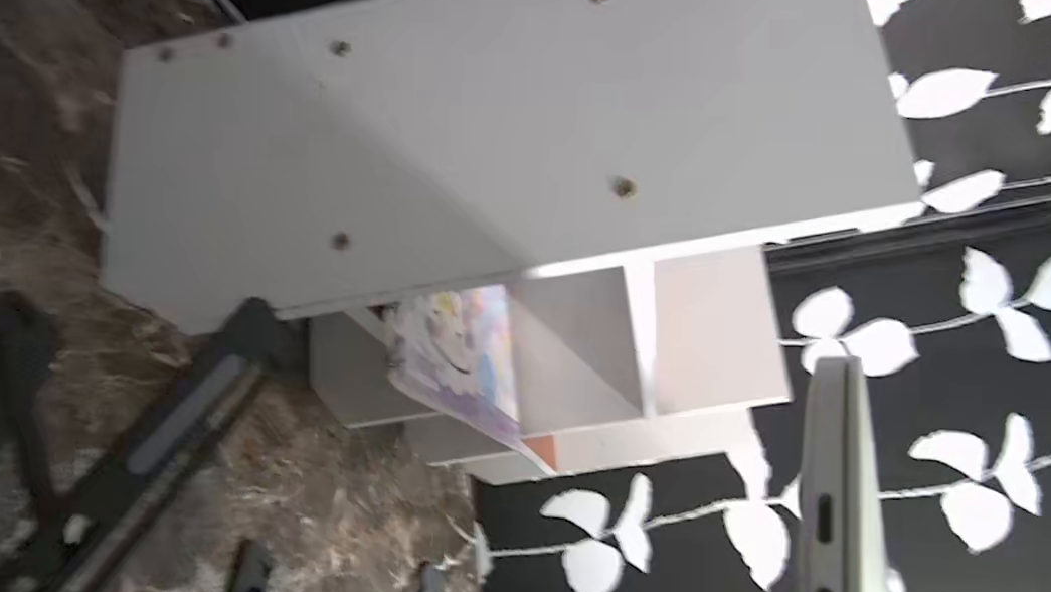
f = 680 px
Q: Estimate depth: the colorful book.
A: 401 millimeters
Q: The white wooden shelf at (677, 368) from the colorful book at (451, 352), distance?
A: 251 millimeters
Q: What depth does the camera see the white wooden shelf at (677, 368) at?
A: 592 millimeters
